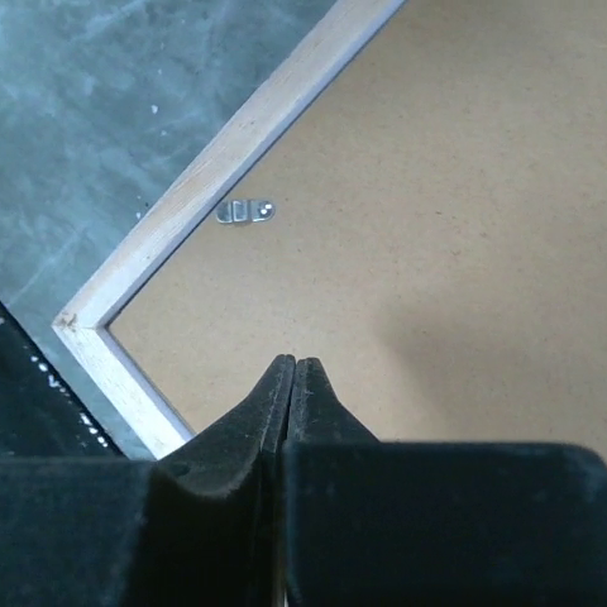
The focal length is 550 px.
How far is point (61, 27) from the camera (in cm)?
23.8
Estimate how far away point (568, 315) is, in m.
0.180
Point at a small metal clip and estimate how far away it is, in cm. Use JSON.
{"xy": [237, 211], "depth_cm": 20.5}
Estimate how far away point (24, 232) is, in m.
0.250
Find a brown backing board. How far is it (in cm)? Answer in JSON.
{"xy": [545, 256], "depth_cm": 18.0}
